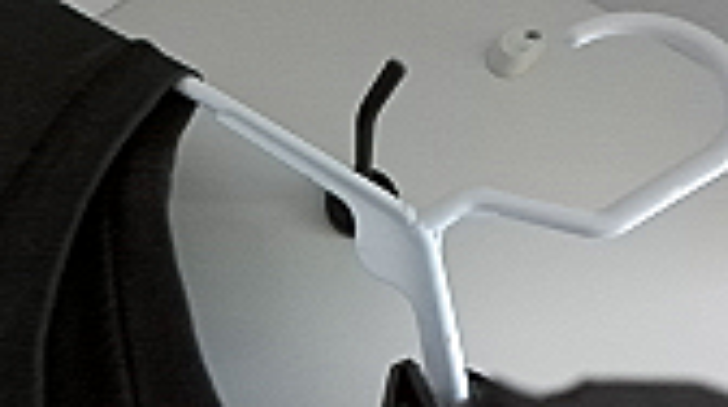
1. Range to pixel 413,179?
The depth is 0.215m.
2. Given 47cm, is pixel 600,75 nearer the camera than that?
yep
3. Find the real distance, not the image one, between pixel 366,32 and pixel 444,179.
It's about 0.111m.
